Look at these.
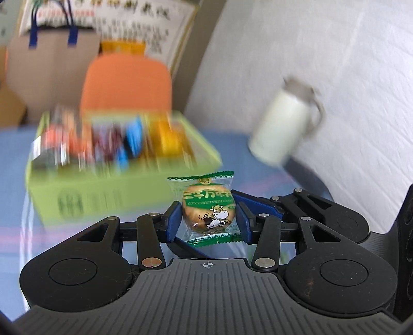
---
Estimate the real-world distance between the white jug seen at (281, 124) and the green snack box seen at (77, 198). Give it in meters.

0.499

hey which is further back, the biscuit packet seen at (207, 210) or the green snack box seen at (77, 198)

green snack box

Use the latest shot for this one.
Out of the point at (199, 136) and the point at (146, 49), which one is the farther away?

point at (146, 49)

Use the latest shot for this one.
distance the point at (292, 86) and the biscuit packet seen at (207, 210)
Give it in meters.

0.470

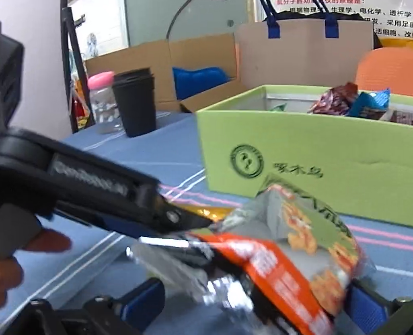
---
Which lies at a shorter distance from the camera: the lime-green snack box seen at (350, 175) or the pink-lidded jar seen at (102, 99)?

lime-green snack box

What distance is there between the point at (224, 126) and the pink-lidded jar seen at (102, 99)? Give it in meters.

0.424

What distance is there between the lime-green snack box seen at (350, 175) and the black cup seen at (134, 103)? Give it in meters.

0.426

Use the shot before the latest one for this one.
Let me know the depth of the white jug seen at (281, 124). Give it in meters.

0.505

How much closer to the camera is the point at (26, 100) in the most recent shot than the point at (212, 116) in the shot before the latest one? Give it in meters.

0.211

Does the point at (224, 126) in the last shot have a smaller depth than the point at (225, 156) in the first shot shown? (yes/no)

yes

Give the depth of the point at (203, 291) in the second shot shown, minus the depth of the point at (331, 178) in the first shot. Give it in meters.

-0.395

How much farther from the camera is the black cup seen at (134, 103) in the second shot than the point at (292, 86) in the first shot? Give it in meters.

0.077

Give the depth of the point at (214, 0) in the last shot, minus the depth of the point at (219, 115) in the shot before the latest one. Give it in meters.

0.293

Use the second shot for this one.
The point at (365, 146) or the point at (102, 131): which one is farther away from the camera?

point at (102, 131)

